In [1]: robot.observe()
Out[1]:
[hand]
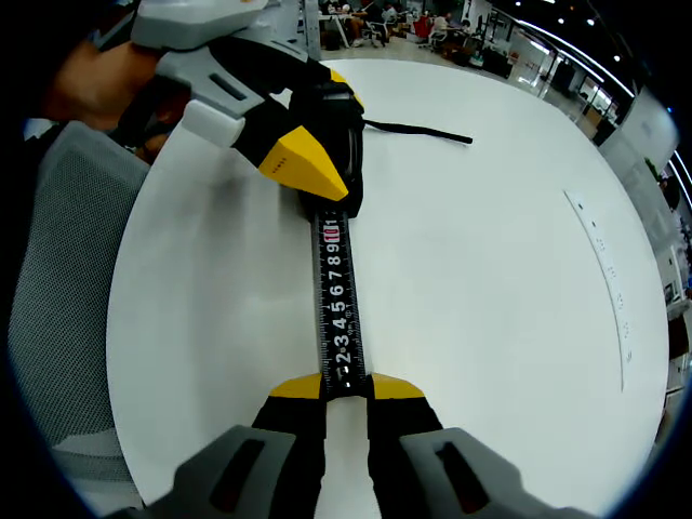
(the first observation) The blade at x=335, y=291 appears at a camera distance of 0.129 m.
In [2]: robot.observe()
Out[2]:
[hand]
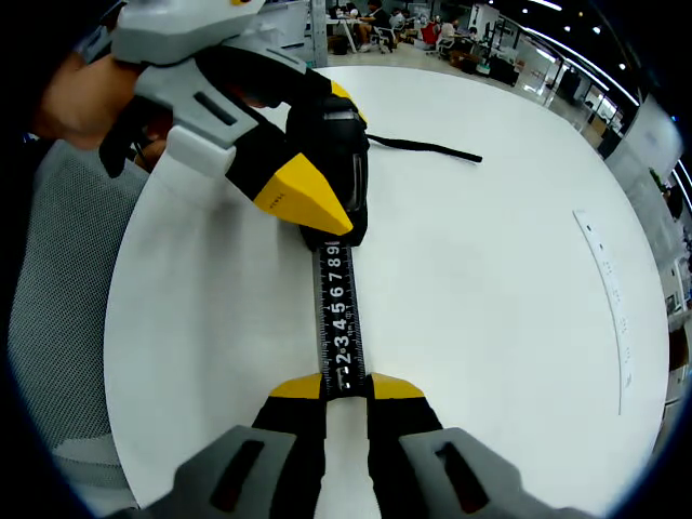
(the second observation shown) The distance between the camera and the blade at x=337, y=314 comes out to 0.125 m.
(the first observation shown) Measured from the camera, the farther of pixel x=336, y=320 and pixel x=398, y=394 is pixel x=336, y=320.
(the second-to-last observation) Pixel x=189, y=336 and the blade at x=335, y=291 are 0.113 m apart.
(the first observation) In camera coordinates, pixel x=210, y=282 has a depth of 0.146 m.
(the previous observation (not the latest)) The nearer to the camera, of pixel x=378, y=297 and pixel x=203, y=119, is pixel x=203, y=119.
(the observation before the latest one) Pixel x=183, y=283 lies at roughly 0.146 m from the camera.
